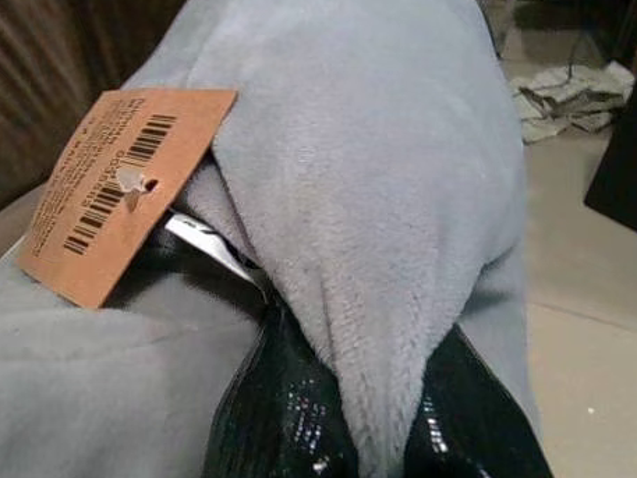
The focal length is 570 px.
Quick one: depth of the surface at (46, 24)? Answer: 0.688m
The surface at (73, 441) to the surface at (179, 456), how far? Answer: 0.017m
Give the depth of the surface at (87, 11) relative to the camera. Answer: 0.710m
Quick one: depth of the surface at (191, 403)? Answer: 0.089m
Does the camera see the surface at (379, 85) at a greater distance than the surface at (179, 456)? Answer: yes
i need the depth for the surface at (73, 441) Answer: 0.074m
